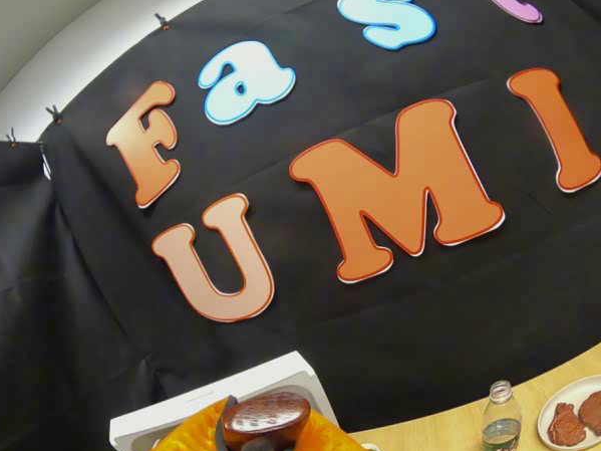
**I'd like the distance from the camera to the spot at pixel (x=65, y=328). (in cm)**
63.6 cm

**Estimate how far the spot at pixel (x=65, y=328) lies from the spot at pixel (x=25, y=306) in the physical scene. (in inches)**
5.2 in

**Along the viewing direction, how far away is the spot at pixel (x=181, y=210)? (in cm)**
73.3 cm

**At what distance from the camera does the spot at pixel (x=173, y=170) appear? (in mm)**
733 mm

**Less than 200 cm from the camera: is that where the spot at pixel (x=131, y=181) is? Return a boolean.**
true

